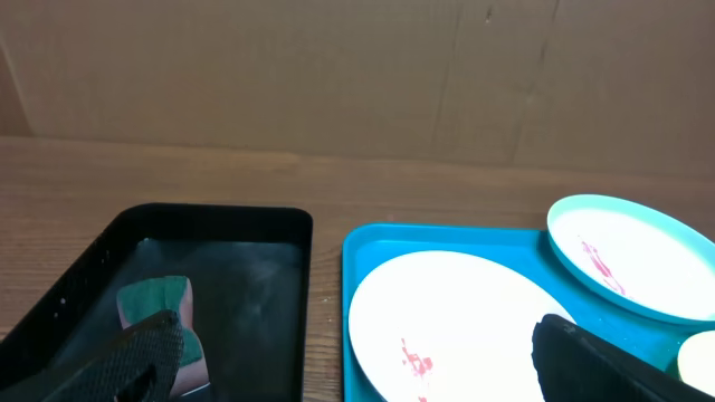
Counting only the direction the gripper points, the tray near (x=515, y=247) is ahead of the jaw tips by 282 mm.
From the end effector fingertips to the white plate near (x=448, y=310) it is 246 mm.
Lining my fingers up with the tray near (x=515, y=247) takes a sideways move of 180 mm right.
